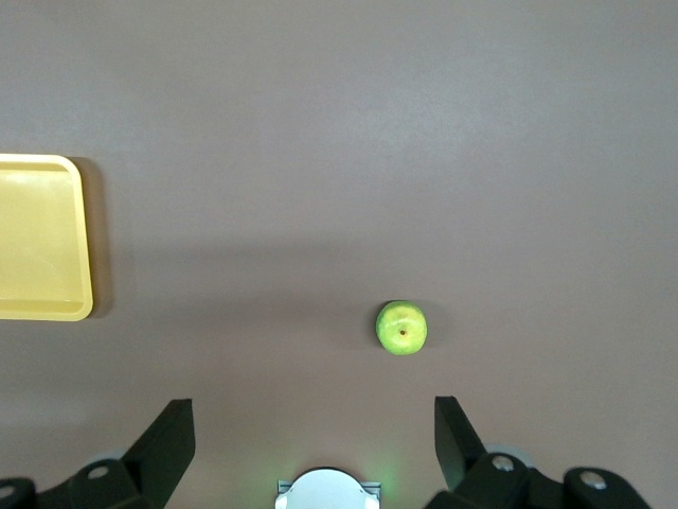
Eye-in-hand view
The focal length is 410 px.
### Say the depth of the spot at pixel (x=610, y=88). Give it in inches. Reply in plain English.
Approximately 22.9 inches.

### The spot at pixel (x=611, y=319) nearer to the lens than the spot at pixel (x=463, y=428)? Answer yes or no.
no

### how about the apple at (x=400, y=328), is it farther than 10 inches from the camera
Answer yes or no.
yes

### Looking at this photo, what's the depth of the spot at pixel (x=146, y=253)? Give it in inches. Reply in plain English.
26.2 inches.

### If I'm looking through this camera, how far away is the spot at pixel (x=91, y=84)? Give it in inches. Reply in plain English.
It's 24.2 inches away.

